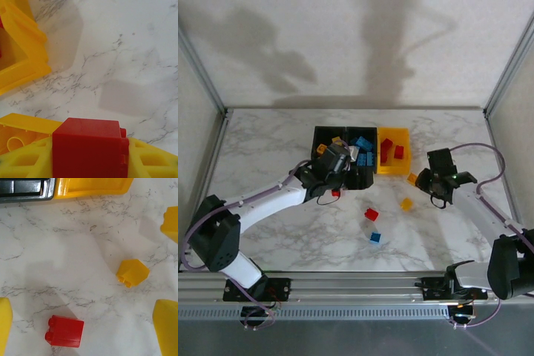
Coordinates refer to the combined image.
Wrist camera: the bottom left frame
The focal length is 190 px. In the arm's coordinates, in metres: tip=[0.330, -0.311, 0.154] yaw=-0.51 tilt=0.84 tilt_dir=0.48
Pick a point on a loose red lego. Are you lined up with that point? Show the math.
Loose red lego: at (65, 331)
Where the gripper would land if lowered vertically: (19, 291)
Offset right in the picture ~ 0.053 m
Offset up in the picture ~ -0.046 m
Picture right, in the arm's axes = (cos(yaw), sin(yaw)) = (cos(-0.51), sin(-0.51)) = (0.873, -0.488)
Picture up, in the arm's axes = (-sin(yaw), cos(yaw)) = (0.488, 0.873)
Move = offset right * picture right + offset up * picture up = 0.053 * (0.873, -0.488) + (-0.046) * (0.488, 0.873) = (0.024, -0.066) m
New position = tip + move = (0.330, -0.311) + (0.024, -0.066) = (0.354, -0.377) m
Length of the move = sqrt(0.024**2 + (-0.066)**2) = 0.070 m
Lined up (within 0.02 m)? 0.070 >= 0.02, so no
